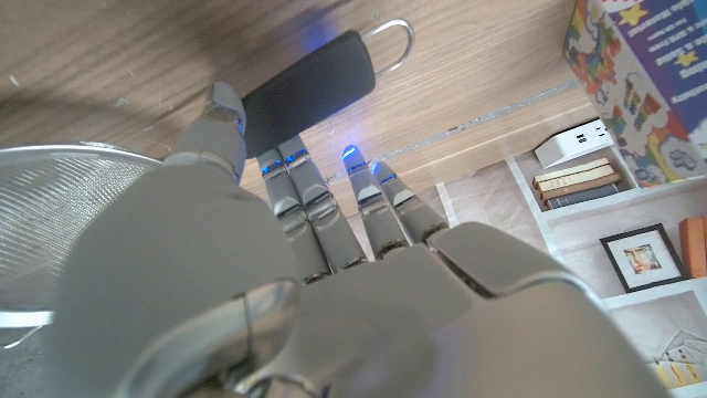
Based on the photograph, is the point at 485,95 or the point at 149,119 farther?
the point at 485,95

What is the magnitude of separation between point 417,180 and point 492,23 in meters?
0.32

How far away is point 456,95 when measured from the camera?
0.782 ft

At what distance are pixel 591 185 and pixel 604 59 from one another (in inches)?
18.42

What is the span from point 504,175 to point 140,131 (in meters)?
0.61

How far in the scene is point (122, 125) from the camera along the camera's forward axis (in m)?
0.15

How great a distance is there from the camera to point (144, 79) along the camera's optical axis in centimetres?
12.9

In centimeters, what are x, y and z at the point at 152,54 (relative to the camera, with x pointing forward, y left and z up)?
(11.9, 9.4, 6.7)

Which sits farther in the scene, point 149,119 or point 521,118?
point 521,118

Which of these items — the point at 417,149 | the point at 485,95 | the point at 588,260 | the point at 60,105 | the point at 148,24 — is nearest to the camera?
the point at 148,24

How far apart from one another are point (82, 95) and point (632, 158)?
359mm

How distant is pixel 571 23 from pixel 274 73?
229 millimetres

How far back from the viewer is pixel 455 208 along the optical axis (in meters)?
0.55

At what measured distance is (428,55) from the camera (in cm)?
17.8

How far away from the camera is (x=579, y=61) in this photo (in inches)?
8.04

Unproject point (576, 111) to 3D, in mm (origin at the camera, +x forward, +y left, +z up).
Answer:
(393, -363, 137)

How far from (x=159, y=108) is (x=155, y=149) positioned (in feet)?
0.14

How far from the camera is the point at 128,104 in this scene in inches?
5.48

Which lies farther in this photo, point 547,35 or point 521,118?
point 521,118

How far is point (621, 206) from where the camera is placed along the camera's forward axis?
1.597 ft

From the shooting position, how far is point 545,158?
0.52 metres

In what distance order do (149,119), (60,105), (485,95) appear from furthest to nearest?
(485,95), (149,119), (60,105)

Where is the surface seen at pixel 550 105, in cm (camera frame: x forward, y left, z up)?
(33.8, -27.7, 12.4)
